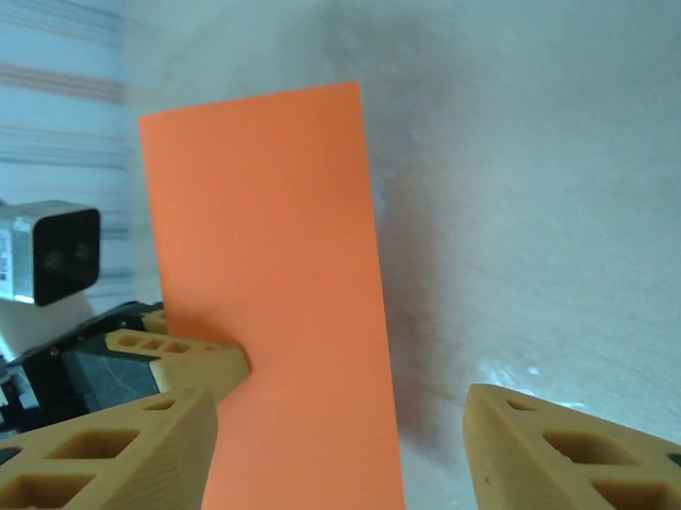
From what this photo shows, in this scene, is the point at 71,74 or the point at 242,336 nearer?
the point at 242,336

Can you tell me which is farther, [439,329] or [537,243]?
[439,329]

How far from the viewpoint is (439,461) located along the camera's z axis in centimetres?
21.0

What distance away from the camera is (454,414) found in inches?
7.91

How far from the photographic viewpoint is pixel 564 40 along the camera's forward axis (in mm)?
152

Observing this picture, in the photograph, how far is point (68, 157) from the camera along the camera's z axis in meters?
0.615

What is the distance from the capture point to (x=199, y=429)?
3.36 inches

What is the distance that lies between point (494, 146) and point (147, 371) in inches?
6.81

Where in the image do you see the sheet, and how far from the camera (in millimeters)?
(271, 267), 180 millimeters

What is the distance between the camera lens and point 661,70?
132mm

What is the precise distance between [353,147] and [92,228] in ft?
0.457

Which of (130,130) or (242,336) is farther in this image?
(130,130)

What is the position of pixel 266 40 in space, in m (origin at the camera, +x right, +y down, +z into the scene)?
(-0.053, -0.157, 0.309)

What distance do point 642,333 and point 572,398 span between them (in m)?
0.036

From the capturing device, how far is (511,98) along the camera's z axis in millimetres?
169

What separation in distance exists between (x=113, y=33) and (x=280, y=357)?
2.162 ft

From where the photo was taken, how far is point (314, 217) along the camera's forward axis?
0.177 meters

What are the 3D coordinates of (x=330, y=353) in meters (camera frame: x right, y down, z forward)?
(-0.003, 0.045, 0.185)
